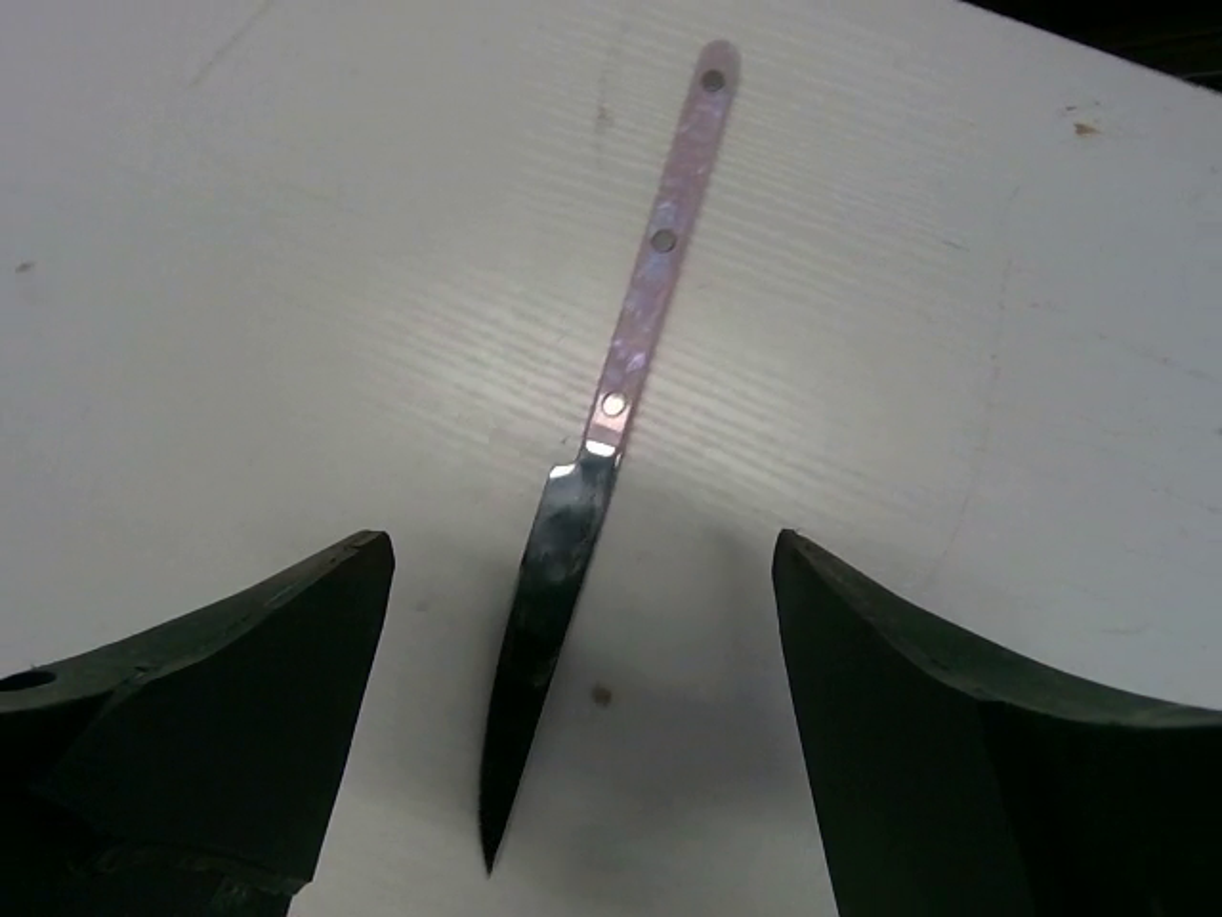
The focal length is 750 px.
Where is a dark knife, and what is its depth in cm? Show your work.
Location: (579, 488)
Endpoints: (479, 800), (720, 43)
Span in pixels = √((720 - 479)² + (800 - 43)²) = 794 px
True span ≈ 22.1 cm
Distance from the camera = focal length · true span / span in pixels = 750 · 22.1 / 794 = 20.9 cm
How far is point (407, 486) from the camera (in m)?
0.209
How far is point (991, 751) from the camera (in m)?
0.065
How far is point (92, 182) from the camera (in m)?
0.214
